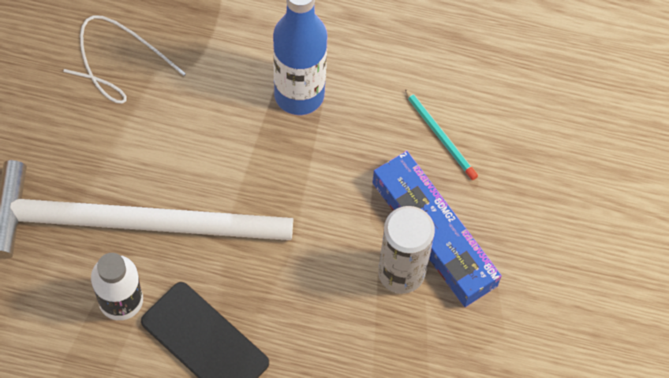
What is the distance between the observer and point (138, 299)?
5.777 feet

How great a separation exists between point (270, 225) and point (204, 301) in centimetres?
11.2

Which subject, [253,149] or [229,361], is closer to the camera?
[229,361]

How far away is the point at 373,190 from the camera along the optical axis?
72.87 inches

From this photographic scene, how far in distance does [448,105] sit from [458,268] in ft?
0.731

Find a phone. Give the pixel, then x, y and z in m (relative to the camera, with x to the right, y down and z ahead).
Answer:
(202,336), at (-0.145, 0.163, 1.766)

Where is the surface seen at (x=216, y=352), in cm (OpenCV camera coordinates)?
(-12.9, 17.9, 175.9)

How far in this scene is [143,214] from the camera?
71.02 inches

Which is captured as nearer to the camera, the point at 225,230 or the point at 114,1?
the point at 225,230

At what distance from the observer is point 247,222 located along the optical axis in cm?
180.3

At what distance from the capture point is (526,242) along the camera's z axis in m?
1.830

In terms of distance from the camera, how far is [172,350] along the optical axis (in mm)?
1759

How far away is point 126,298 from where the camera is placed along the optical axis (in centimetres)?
172.5

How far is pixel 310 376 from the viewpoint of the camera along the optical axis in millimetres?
1759

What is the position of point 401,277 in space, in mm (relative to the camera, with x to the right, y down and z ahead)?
(73, 97, 1750)

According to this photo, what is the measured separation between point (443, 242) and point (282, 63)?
269mm

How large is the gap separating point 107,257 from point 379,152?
14.09 inches
